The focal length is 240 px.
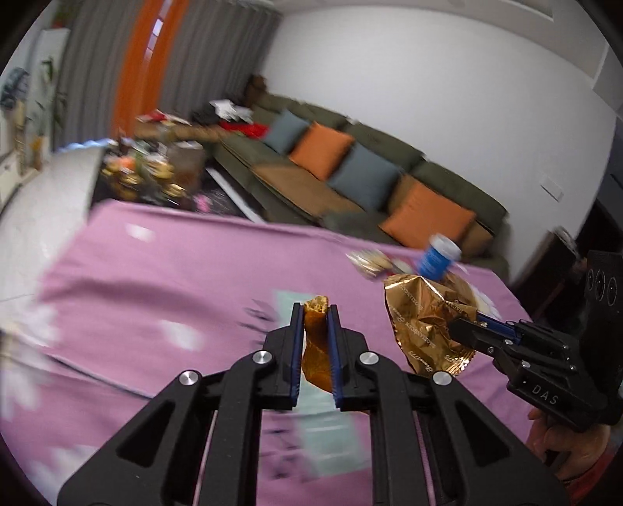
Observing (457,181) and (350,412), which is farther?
(457,181)

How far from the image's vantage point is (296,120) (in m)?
1.910

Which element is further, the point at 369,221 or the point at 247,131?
the point at 247,131

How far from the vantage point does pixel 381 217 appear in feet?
4.721

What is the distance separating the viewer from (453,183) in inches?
51.39

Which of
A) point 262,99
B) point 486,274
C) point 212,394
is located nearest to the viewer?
point 212,394

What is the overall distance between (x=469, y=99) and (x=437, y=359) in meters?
1.897

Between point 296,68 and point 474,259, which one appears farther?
point 296,68

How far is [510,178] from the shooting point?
3.717 ft

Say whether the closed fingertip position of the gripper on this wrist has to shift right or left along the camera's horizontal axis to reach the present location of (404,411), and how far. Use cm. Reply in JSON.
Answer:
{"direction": "right", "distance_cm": 2.5}

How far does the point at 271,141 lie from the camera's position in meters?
1.991

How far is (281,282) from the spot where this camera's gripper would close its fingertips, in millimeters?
136

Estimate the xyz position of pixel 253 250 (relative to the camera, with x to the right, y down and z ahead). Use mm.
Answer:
(-74, -2, 287)

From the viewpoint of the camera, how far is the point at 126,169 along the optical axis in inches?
28.99

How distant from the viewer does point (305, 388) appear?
171 millimetres

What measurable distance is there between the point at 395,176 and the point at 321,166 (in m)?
0.569

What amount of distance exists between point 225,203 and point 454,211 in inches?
45.39

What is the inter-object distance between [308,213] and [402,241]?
52.3 cm

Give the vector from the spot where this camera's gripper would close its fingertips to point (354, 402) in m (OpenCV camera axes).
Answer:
(0.013, 0.012, -0.067)

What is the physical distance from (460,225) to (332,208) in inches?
28.39

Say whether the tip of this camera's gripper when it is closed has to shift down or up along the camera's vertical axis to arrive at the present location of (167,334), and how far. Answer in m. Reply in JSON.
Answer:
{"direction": "down", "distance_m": 0.032}

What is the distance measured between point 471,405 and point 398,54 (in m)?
2.396

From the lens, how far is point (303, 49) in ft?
7.295

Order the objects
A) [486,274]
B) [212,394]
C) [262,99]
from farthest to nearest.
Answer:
[262,99] > [486,274] > [212,394]

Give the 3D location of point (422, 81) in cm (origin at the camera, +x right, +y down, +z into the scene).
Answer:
(87.2, -136.8, 142.5)

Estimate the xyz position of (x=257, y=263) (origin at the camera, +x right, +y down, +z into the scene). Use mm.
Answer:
(-66, 14, 272)

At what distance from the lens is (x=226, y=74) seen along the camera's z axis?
101.72 inches
